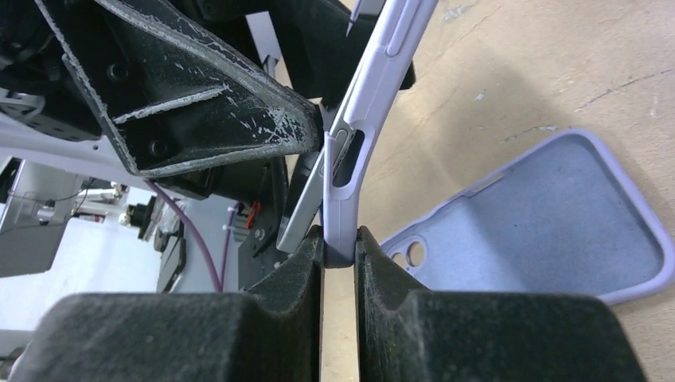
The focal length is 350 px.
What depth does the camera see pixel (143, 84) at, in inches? 5.0 in.
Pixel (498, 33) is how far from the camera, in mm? 221 mm.
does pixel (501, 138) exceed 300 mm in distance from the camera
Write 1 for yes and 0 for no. 0
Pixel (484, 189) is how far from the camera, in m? 0.194 m.
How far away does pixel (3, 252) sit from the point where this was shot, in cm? 102.1 cm.
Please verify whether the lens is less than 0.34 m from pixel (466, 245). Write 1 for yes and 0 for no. 1
